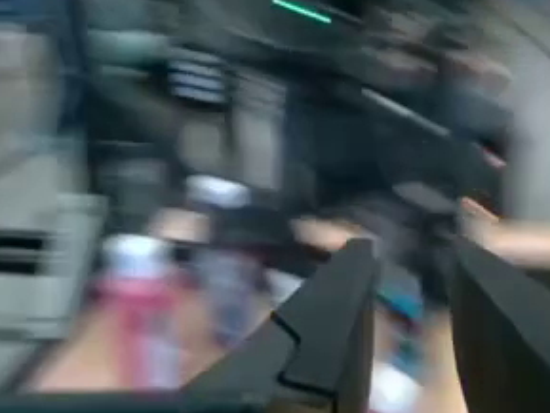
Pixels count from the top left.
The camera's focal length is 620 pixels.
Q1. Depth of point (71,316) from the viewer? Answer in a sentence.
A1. That's 0.681 meters.

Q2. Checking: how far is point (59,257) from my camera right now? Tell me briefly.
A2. Roughly 0.680 meters from the viewpoint.

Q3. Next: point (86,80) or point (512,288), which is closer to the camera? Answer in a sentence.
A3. I'd say point (512,288).

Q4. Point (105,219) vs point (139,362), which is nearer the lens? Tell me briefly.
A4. Point (139,362), by the look of it.

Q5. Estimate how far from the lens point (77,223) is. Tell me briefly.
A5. Close to 0.693 meters.

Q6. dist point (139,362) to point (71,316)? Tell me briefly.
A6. Around 0.213 meters, point to point.

